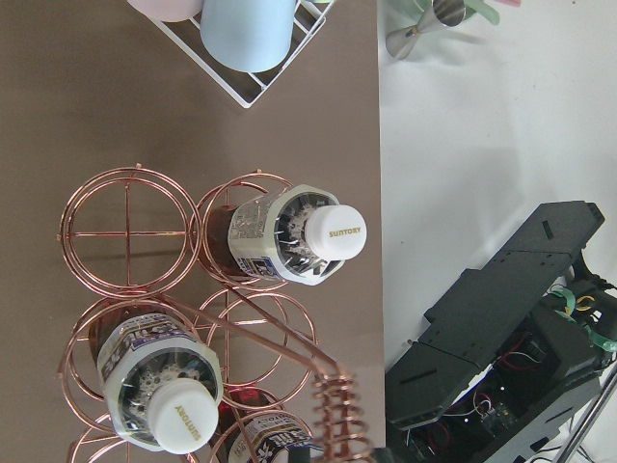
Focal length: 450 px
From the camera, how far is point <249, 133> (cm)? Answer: 46.3cm
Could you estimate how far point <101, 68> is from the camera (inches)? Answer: 16.4in
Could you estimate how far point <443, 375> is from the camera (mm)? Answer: 511mm
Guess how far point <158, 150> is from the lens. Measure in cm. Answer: 43.4cm
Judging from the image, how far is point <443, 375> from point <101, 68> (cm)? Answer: 47.8cm
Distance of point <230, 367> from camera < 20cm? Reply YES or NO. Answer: NO
